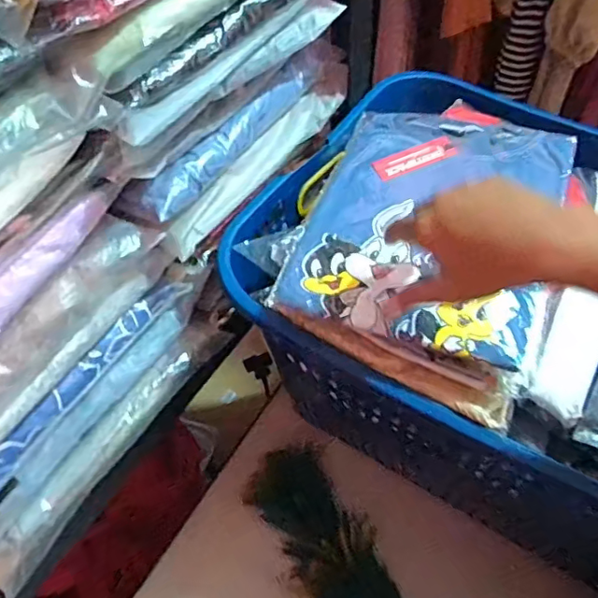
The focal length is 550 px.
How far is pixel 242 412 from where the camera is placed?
1213 millimetres

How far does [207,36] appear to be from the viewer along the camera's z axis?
0.430 meters

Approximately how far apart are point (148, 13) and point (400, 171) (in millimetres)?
266

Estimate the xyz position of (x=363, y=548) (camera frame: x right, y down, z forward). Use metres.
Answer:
(0.071, 0.273, 0.608)

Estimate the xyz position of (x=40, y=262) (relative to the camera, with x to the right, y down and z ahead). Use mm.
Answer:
(-195, -28, 418)

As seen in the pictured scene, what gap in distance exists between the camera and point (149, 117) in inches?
16.08

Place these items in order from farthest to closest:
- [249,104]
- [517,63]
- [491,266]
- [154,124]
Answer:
1. [517,63]
2. [249,104]
3. [154,124]
4. [491,266]

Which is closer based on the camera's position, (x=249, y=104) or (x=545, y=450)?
(x=545, y=450)

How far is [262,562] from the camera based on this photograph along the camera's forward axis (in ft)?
2.073

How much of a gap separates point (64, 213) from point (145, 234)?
7.4cm

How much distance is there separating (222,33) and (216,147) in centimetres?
10.0

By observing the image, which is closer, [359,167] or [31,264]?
[31,264]

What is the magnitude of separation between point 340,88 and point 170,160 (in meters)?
0.252

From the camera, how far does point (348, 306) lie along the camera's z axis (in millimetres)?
452

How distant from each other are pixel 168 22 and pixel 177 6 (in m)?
0.014

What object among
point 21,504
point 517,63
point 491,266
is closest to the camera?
point 491,266

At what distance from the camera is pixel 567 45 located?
0.792 meters

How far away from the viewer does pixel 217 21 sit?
0.430 m

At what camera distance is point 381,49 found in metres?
1.009

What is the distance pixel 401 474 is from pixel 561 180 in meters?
0.386

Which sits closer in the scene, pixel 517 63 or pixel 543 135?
pixel 543 135

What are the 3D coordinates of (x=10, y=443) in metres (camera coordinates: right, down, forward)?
(-0.228, 0.114, 0.438)

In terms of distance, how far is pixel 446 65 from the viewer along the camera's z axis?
985 millimetres
